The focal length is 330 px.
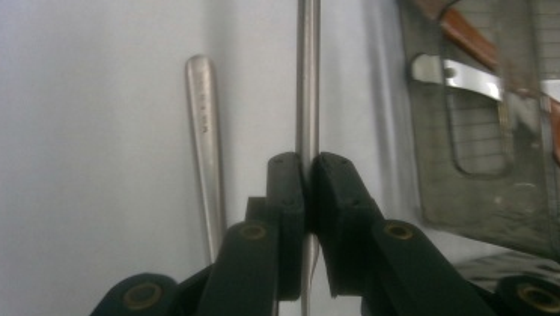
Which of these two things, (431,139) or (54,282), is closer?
(54,282)

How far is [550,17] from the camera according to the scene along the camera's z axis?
23.0 cm

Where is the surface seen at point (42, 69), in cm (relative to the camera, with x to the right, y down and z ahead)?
(-10.6, -3.9, 14.3)

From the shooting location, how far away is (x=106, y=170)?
0.491 feet

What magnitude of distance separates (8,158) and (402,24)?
0.695ft

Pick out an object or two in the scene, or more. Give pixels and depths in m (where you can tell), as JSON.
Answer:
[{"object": "thin metal utensil", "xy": [306, 66]}, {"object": "fork", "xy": [208, 157], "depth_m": 0.162}, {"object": "white table", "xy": [73, 127], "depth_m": 0.146}]

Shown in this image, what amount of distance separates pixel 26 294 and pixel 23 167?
0.055 m

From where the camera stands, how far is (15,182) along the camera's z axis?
14.0 cm

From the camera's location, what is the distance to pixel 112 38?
152mm

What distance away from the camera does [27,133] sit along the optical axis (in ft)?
0.463

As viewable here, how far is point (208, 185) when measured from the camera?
0.528 ft

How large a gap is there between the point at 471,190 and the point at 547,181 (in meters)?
0.035

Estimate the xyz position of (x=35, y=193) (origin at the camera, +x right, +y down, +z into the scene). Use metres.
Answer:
(-0.108, 0.016, 0.142)

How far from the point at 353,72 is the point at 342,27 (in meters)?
0.026

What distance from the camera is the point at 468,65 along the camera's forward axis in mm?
193

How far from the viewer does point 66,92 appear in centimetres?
14.6

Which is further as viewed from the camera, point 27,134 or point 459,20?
point 459,20
